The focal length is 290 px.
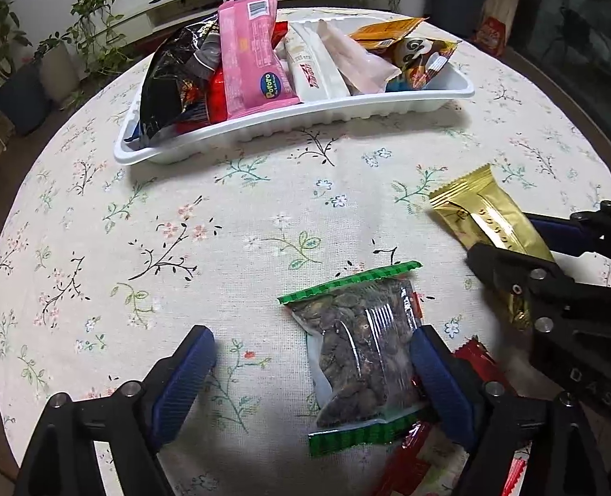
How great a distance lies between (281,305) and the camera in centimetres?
13.0

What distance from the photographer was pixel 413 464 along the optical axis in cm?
8.9

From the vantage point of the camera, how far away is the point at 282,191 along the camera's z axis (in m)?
0.163

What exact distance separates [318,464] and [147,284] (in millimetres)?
124

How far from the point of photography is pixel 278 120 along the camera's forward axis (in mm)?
170

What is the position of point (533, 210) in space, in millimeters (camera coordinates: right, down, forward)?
(151, -26, 144)

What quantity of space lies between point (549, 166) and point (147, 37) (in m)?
2.052

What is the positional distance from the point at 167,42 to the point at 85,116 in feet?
0.724

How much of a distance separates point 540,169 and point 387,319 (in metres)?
0.181

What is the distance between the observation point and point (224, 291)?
13.5cm

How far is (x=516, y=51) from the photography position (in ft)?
4.918

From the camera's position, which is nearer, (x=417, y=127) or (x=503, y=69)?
(x=417, y=127)

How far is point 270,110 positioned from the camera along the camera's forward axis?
159 mm

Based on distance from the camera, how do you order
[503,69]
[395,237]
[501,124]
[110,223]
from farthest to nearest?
[503,69]
[501,124]
[110,223]
[395,237]

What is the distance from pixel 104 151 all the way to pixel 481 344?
31.5 centimetres

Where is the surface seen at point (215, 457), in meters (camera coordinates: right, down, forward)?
(-0.040, 0.092, 0.096)

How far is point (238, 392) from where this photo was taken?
0.364 ft

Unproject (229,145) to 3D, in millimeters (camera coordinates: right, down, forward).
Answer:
(-52, -70, 184)

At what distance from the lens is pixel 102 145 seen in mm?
212

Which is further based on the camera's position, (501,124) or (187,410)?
(501,124)

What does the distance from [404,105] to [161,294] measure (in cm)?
19.9

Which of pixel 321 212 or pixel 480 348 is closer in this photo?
pixel 480 348

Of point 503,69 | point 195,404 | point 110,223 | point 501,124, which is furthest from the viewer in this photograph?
point 503,69
